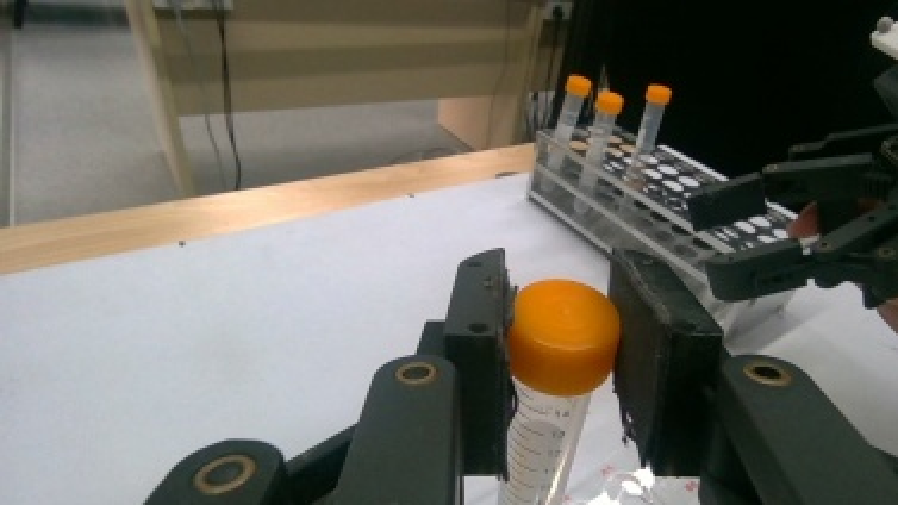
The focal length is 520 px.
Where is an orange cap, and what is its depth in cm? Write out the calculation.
Position in the image: (565, 325)
Endpoints: (552, 394), (574, 282)
Size in pixels = √((574 − 552)² + (394 − 282)²) = 114 px
Real size ≈ 2.3 cm
Depth = focal length × real size / size in pixels = 520 × 2.3 / 114 = 10.5 cm
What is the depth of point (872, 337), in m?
0.429
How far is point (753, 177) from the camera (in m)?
0.279
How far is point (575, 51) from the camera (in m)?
1.541
